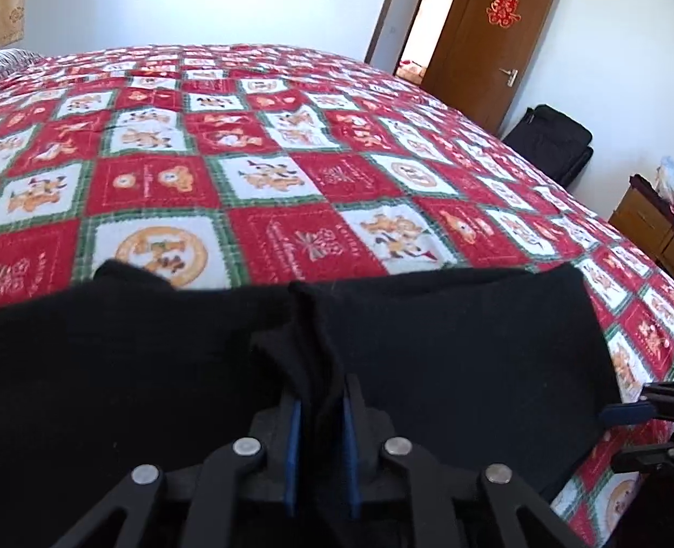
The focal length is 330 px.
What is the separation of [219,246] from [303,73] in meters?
0.689

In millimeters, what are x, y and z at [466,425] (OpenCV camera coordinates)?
(59, 65, 127)

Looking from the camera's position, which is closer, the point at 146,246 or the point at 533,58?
the point at 146,246

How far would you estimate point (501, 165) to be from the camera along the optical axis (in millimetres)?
589

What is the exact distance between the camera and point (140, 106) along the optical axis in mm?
327

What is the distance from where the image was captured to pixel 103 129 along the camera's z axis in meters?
0.259

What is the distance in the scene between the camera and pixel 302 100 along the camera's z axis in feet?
1.541

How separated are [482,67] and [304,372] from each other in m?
2.960

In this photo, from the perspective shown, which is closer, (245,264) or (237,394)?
(237,394)

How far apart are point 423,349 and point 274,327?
67 mm

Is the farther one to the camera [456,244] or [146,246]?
[456,244]

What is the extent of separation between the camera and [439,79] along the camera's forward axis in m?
2.589

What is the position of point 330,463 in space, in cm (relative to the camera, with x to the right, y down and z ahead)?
(-0.1, 6.3, 9.7)

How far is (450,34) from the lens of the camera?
232.0cm

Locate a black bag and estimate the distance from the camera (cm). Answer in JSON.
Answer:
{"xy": [551, 139], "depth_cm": 183.2}

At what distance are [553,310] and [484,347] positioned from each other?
0.089 meters

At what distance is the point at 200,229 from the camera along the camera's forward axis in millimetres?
189

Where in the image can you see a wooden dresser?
(661,234)

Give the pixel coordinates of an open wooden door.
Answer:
(494, 39)

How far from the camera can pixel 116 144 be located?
241mm
